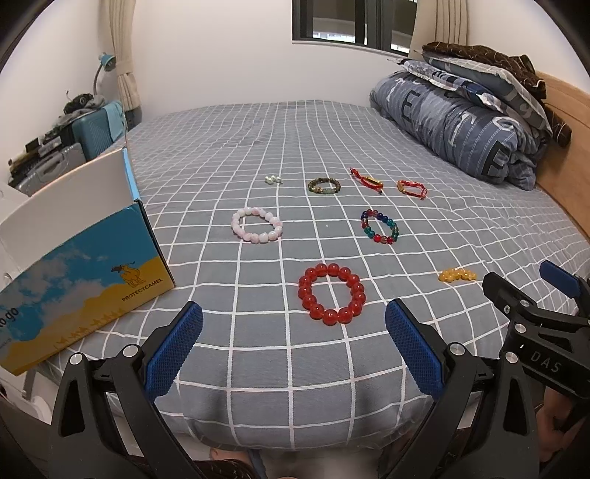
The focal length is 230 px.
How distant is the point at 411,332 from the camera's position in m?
0.080

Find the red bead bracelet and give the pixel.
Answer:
(332, 294)

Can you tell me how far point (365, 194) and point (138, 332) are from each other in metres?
0.398

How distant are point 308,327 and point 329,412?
79mm

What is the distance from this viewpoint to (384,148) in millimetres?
680

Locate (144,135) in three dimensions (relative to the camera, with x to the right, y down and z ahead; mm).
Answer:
(-730, -522, 849)

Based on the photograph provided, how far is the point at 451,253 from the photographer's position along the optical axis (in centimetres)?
27.2

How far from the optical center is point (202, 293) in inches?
8.64

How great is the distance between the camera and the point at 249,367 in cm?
16.1

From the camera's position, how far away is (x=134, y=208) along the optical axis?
155 mm

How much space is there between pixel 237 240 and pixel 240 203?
0.089m

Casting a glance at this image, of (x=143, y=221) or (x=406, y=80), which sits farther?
(x=406, y=80)

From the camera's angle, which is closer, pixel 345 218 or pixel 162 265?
pixel 162 265

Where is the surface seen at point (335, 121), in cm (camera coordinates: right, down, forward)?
(19.1, -54.9, 91.5)

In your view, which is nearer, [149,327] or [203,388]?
[203,388]

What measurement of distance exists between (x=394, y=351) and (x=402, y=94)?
3.471 feet

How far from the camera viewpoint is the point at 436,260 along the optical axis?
0.263 meters

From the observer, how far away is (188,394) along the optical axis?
0.141 meters
